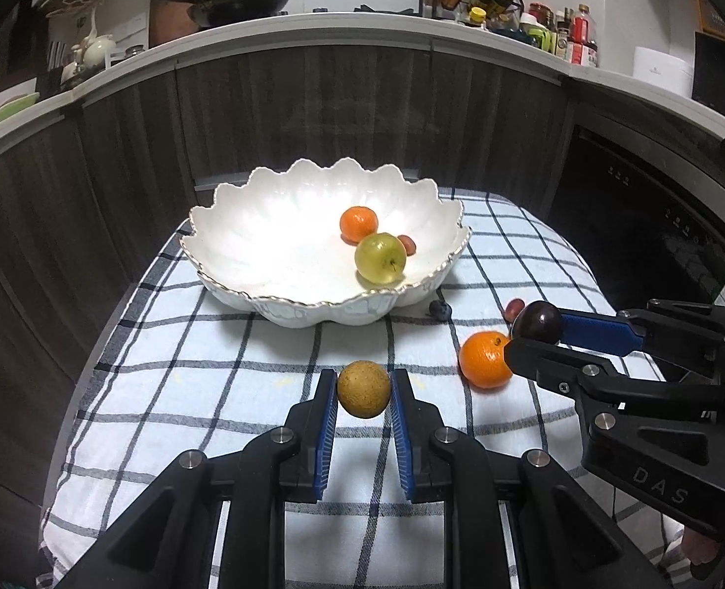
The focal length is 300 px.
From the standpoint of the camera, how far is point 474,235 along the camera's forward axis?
0.383 m

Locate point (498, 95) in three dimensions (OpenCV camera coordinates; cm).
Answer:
(32.3, -47.7, 55.6)

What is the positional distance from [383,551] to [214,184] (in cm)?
80.4

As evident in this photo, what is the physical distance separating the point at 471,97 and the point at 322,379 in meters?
0.721

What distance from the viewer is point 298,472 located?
0.064 meters

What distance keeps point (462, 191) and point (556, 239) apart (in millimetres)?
177

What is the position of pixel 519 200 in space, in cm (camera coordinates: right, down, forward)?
(44.7, -26.9, 75.5)

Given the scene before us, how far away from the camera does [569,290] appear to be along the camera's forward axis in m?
0.300

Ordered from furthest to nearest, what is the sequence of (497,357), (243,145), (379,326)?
(243,145), (379,326), (497,357)

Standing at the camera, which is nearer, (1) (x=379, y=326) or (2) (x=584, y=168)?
(1) (x=379, y=326)

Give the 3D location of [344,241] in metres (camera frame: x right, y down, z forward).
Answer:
(-0.020, -0.061, 0.345)

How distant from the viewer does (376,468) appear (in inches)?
6.62

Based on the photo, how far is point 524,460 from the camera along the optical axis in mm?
61

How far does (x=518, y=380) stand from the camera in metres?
0.218

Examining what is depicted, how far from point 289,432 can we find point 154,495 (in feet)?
0.136

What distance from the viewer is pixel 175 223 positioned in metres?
0.743

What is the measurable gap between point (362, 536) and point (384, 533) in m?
0.013

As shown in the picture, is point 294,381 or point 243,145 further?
point 243,145

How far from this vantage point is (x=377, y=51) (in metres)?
0.497

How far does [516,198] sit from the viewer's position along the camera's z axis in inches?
29.55

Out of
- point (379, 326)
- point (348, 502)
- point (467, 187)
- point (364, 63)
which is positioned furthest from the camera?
point (467, 187)

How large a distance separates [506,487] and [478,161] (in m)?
0.775

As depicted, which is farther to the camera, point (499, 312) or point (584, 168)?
point (584, 168)
